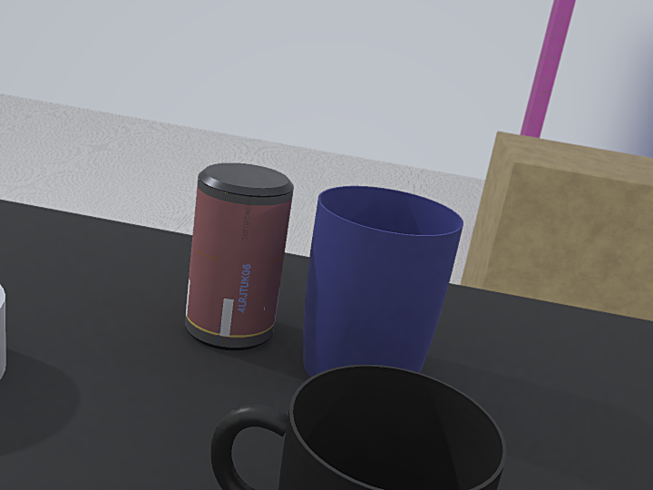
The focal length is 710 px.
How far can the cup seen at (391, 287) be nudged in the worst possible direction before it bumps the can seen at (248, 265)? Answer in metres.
0.021
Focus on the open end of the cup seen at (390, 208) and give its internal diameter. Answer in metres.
0.094
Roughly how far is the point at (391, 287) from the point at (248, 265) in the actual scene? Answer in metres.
0.103
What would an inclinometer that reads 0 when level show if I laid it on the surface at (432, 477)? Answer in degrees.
86
